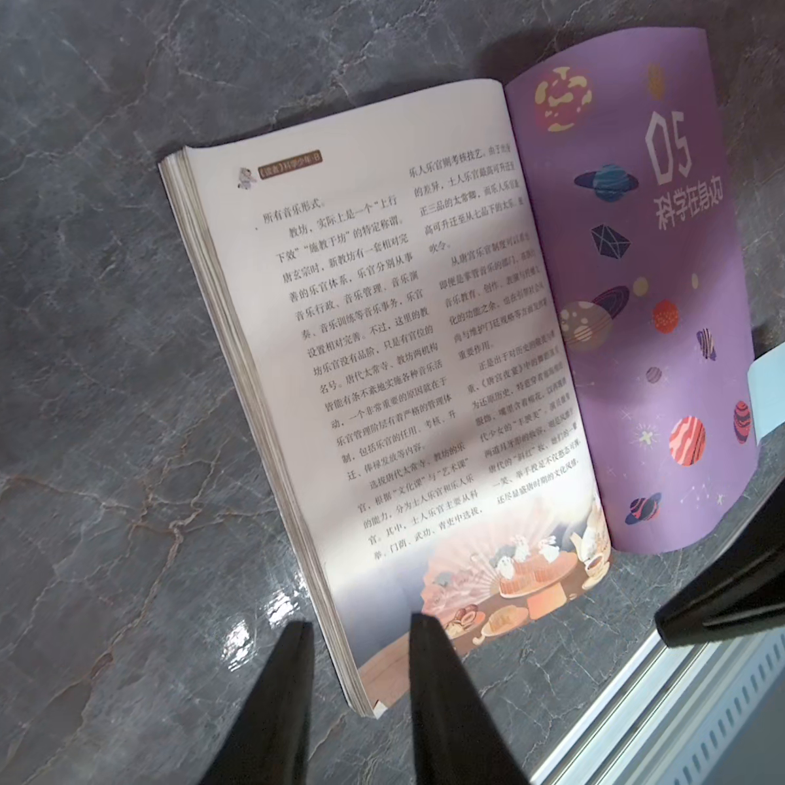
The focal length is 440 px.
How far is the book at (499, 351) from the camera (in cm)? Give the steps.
True span ≈ 26.8 cm
Endpoints: (429, 89), (567, 602)
Span in the image = √((567 − 429)² + (602 − 89)²) = 531 px
Depth = focal length × true span ÷ span in the image = 440 × 26.8 ÷ 531 = 22.2 cm
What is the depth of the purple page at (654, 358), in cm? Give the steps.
True span ≈ 26.2 cm
Endpoints: (601, 36), (686, 545)
Span in the image = √((686 − 601)² + (545 − 36)²) = 516 px
Depth = focal length × true span ÷ span in the image = 440 × 26.2 ÷ 516 = 22.3 cm
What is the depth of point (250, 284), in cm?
19.8
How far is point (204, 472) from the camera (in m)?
0.20
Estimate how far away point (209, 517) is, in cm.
19.6
